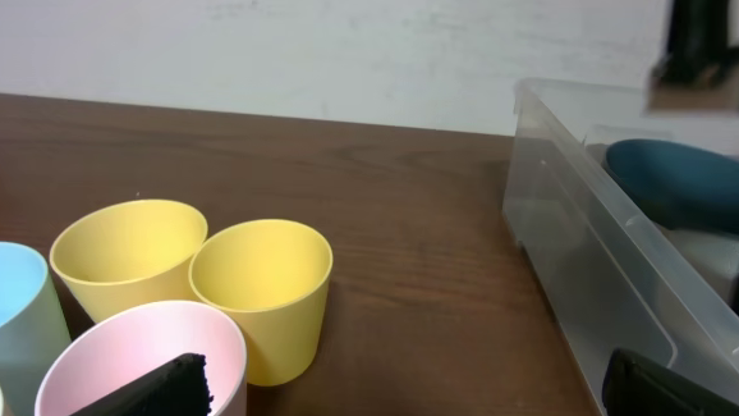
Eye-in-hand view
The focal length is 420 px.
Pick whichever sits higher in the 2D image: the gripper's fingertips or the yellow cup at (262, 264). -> The yellow cup at (262, 264).
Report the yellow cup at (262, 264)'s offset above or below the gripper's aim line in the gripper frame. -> Down 7.1 cm.
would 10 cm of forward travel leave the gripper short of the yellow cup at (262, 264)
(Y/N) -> Y.
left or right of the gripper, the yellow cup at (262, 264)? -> Left.
